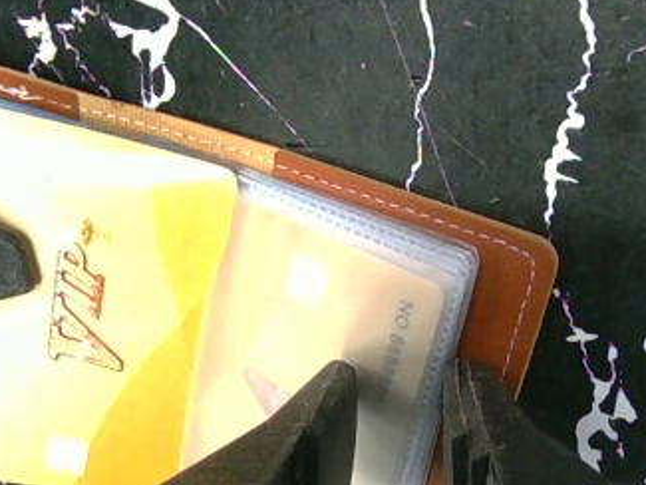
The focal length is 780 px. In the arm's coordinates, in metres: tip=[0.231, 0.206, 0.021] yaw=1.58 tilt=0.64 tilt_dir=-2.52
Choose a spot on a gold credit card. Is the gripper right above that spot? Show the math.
Gold credit card: at (70, 376)
Going straight down, the gripper lands at: (399, 372)
Error right in the picture ~ -0.069 m
Error up in the picture ~ -0.008 m
Picture right, in the arm's axes = (cos(yaw), sin(yaw)) = (cos(1.58), sin(1.58)) = (-0.009, 1.000)
Picture up, in the arm's axes = (-sin(yaw), cos(yaw)) = (-1.000, -0.009)
Move = error right * picture right + error up * picture up = -0.069 * (-0.009, 1.000) + (-0.008) * (-1.000, -0.009) = (0.009, -0.069) m
Goal = tip + move = (0.231, 0.206) + (0.009, -0.069) = (0.240, 0.137) m
Distance to move = sqrt(0.009**2 + (-0.069)**2) = 0.070 m
Lined up (within 0.02 m)? 0.070 >= 0.02, so no
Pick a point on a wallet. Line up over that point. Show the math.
Wallet: at (515, 259)
Going straight down, the gripper lands at: (399, 372)
Error right in the picture ~ 0.020 m
Error up in the picture ~ 0.023 m
Picture right, in the arm's axes = (cos(yaw), sin(yaw)) = (cos(1.58), sin(1.58)) = (-0.009, 1.000)
Picture up, in the arm's axes = (-sin(yaw), cos(yaw)) = (-1.000, -0.009)
Move = error right * picture right + error up * picture up = 0.020 * (-0.009, 1.000) + 0.023 * (-1.000, -0.009) = (-0.023, 0.020) m
Goal = tip + move = (0.231, 0.206) + (-0.023, 0.020) = (0.208, 0.226) m
Distance to move = sqrt((-0.023)**2 + 0.020**2) = 0.030 m
Lined up before the move (within 0.02 m)? 0.030 >= 0.02, so no
